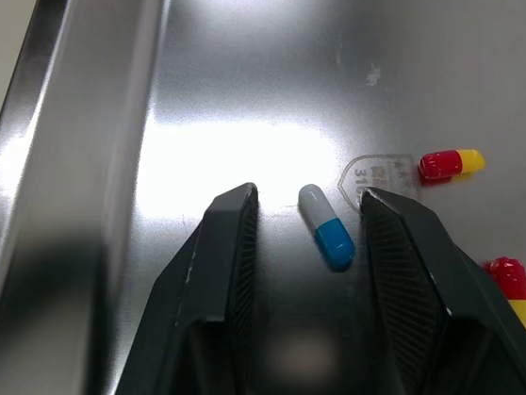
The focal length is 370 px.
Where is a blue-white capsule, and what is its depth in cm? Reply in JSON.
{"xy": [335, 243], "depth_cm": 9.7}
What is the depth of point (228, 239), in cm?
7.1
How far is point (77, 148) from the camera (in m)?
0.096
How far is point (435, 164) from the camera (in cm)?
10.3
